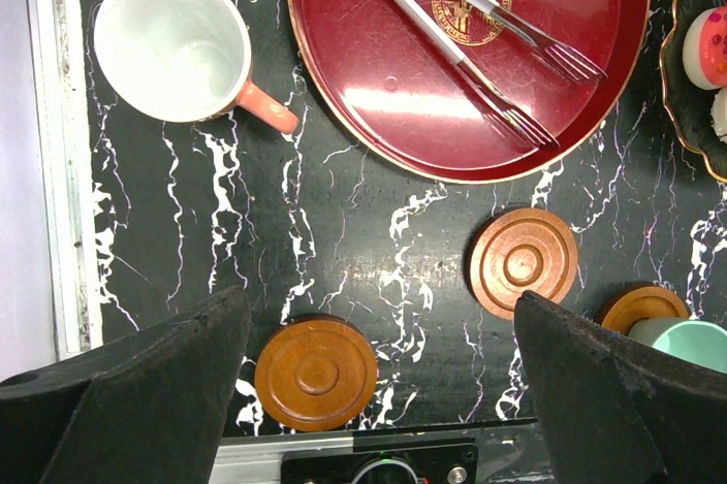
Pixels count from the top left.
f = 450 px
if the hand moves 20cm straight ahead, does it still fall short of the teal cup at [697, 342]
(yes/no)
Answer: No.
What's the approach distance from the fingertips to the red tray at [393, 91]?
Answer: 25.2cm.
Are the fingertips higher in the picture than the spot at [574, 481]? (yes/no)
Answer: Yes.
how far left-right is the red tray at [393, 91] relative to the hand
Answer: Right by 0.8cm.
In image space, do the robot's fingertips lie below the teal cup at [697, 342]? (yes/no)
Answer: No.
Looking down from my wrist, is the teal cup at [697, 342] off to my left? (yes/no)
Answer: No.
